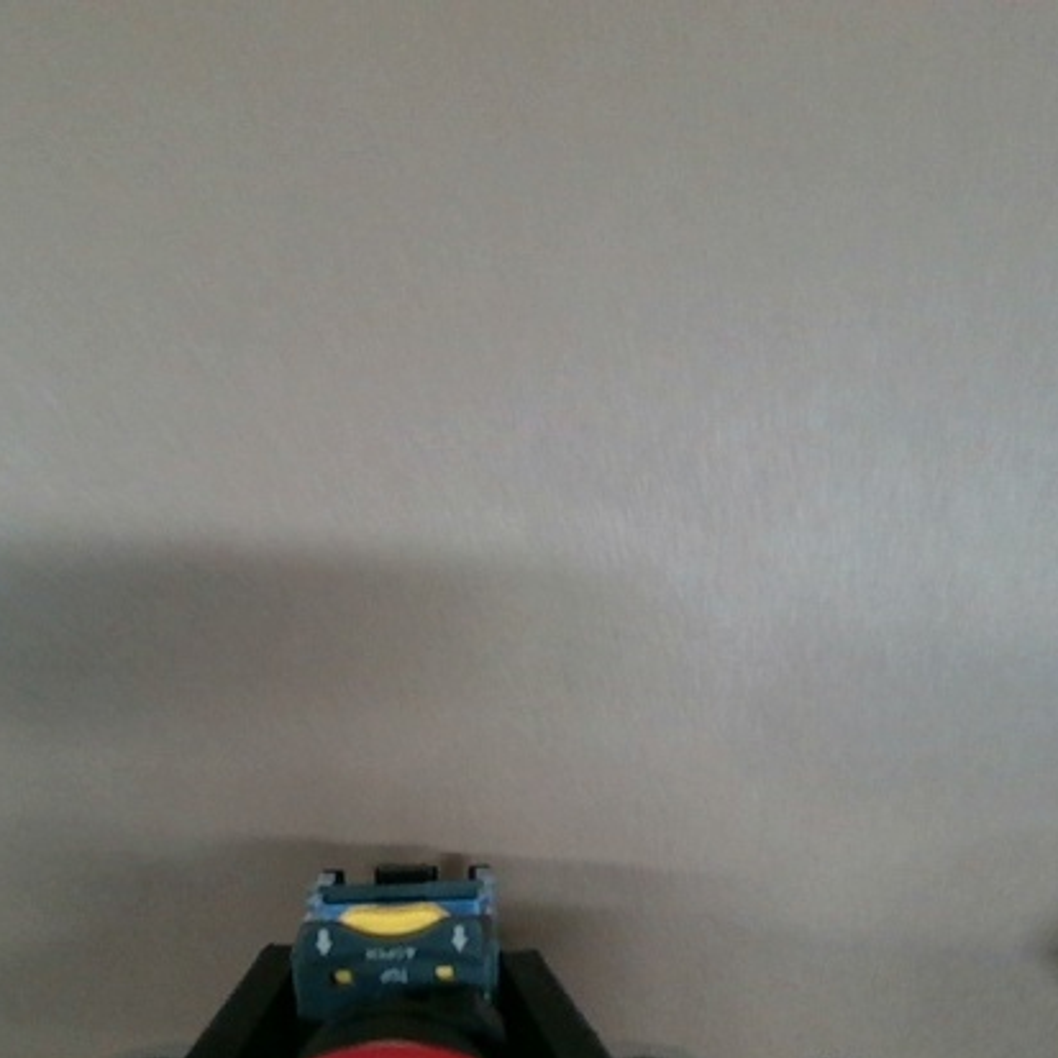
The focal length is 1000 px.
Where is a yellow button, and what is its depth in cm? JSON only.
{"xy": [372, 920], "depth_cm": 13.7}
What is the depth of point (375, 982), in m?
0.137
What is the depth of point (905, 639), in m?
0.183
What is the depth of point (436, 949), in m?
0.138
